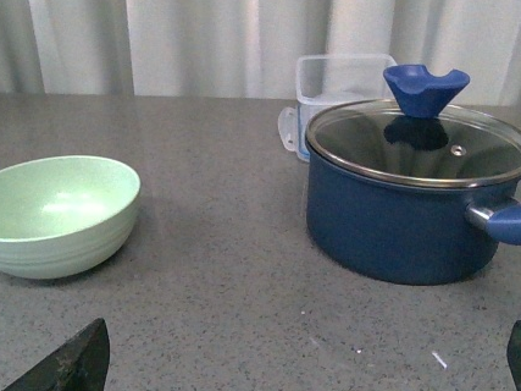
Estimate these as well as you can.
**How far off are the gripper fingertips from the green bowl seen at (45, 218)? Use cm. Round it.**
~38 centimetres

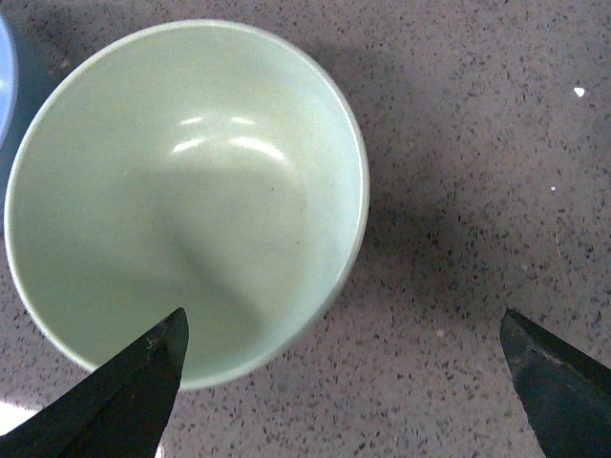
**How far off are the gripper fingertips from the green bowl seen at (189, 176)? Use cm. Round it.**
~12 centimetres

